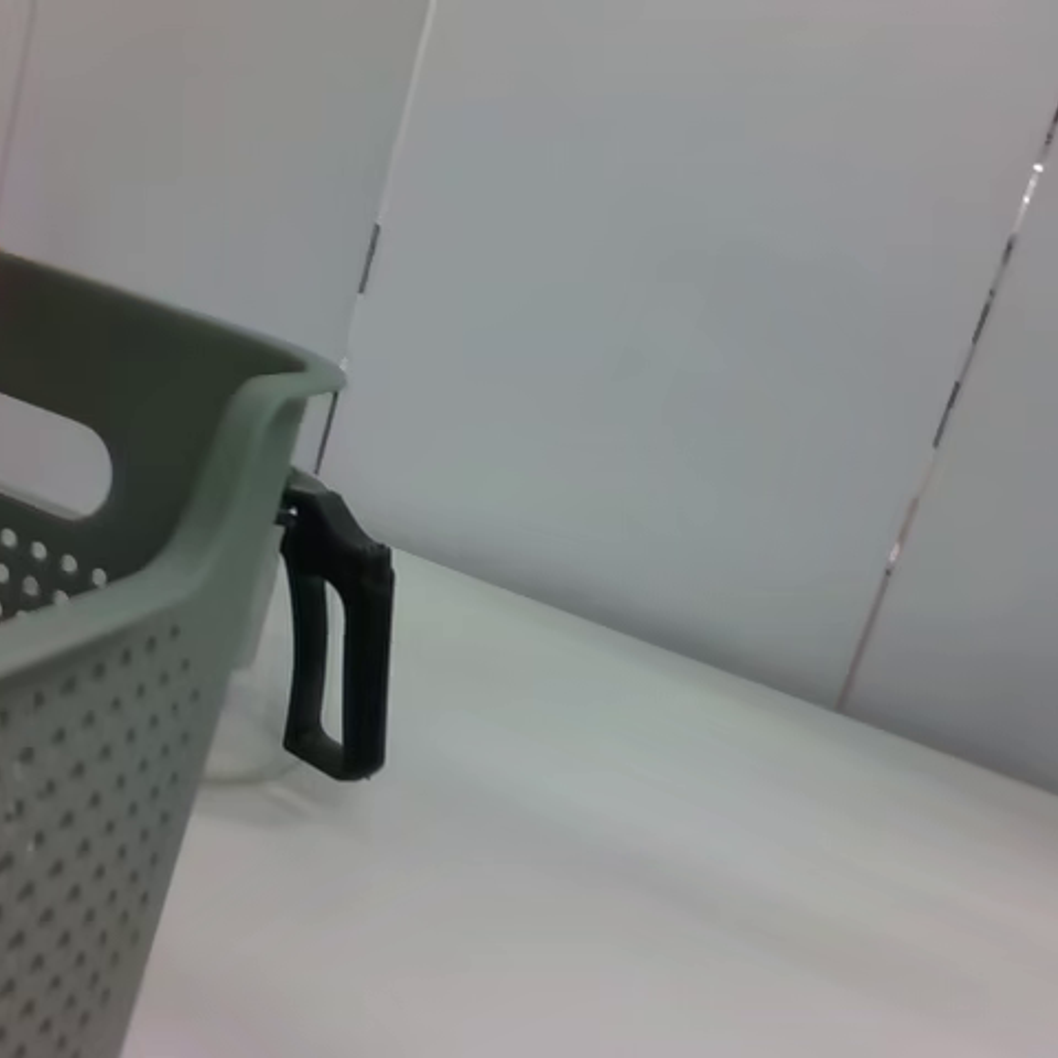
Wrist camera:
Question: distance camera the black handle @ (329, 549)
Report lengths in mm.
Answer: 499 mm or so.

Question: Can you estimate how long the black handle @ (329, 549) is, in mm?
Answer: Approximately 110 mm.

